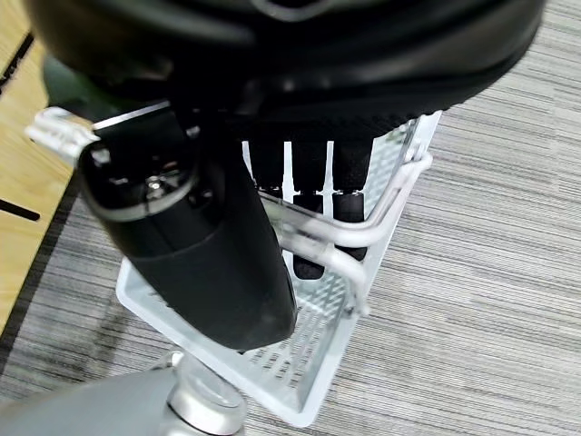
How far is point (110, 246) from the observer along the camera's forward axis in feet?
2.062

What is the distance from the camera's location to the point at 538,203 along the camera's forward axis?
674 mm

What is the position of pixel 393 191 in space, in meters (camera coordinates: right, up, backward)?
(0.061, 0.021, -0.160)

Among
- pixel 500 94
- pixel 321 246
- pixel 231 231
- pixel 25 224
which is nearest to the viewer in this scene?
pixel 231 231

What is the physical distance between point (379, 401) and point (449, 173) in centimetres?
55.9

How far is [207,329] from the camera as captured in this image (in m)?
0.084

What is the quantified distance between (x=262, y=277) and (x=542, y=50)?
121.7 cm

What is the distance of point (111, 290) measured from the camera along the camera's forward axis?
23.59 inches

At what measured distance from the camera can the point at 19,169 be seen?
0.479m

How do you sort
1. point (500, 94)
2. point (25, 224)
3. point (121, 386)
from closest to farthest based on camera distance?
point (121, 386) → point (25, 224) → point (500, 94)

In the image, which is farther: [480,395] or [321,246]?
[480,395]

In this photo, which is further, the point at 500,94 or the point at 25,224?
the point at 500,94

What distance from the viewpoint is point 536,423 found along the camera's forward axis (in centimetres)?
52.9

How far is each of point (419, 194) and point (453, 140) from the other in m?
0.192

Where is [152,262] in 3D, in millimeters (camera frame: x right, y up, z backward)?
(-32, -8, -64)

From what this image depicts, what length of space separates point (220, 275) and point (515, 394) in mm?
746

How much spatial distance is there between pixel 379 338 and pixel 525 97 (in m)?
0.790

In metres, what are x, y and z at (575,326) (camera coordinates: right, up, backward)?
(0.624, -0.218, -0.585)

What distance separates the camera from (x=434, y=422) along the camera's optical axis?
532 millimetres

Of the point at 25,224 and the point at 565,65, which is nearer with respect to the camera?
the point at 25,224

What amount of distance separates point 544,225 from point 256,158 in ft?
2.736

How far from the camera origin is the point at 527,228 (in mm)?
655

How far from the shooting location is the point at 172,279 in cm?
6.8
